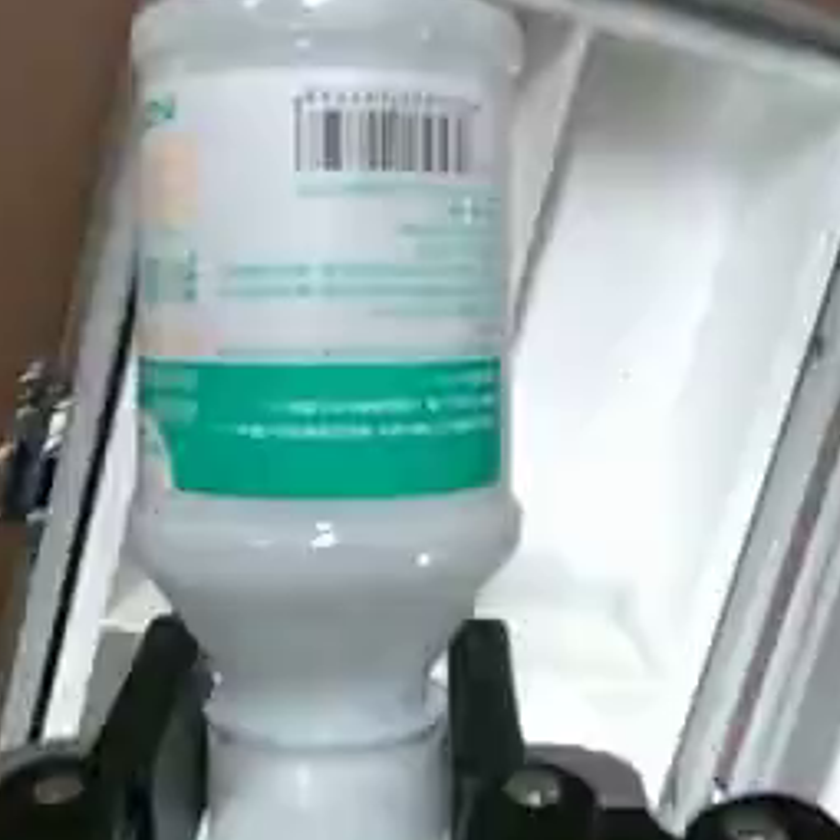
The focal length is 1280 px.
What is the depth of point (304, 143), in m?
0.132
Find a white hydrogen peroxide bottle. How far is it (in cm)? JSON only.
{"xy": [324, 515], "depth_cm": 13.0}
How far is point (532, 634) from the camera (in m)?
0.306
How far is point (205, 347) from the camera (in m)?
0.134
